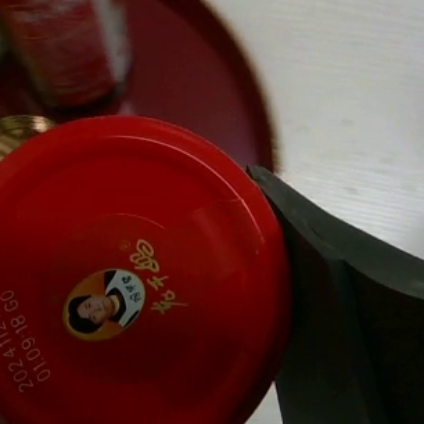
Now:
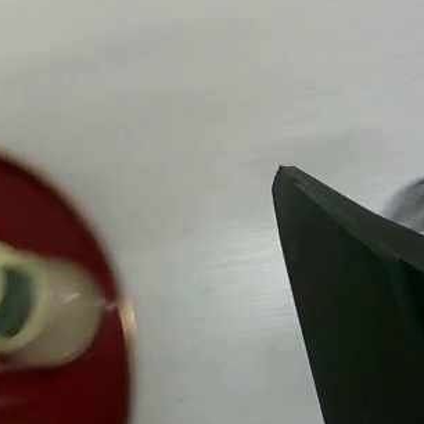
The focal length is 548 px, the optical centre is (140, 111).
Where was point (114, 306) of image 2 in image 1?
hidden
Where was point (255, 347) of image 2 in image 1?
hidden
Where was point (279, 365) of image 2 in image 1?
hidden
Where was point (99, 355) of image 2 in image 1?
hidden
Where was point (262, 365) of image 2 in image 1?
hidden
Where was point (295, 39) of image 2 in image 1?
out of view
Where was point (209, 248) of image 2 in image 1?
[350, 147]
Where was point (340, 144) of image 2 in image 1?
out of view
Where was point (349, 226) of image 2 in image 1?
on the gripper
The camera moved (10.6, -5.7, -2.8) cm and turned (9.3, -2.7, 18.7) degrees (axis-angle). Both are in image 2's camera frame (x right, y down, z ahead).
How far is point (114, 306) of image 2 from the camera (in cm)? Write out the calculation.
Match in image 1: hidden, so can't triangulate
Depth by eye ~ 33.4 cm
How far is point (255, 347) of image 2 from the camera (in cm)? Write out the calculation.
Match in image 1: hidden, so can't triangulate
Depth by eye ~ 31.4 cm
